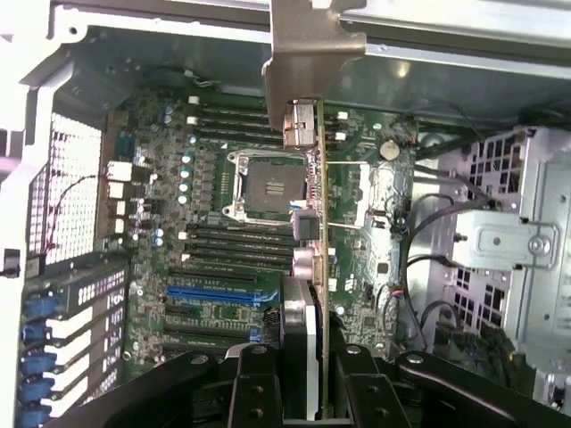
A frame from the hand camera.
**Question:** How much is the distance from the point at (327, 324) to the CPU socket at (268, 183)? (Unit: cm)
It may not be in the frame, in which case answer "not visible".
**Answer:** 25.6 cm

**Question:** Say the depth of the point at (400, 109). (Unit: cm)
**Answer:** 35.2 cm

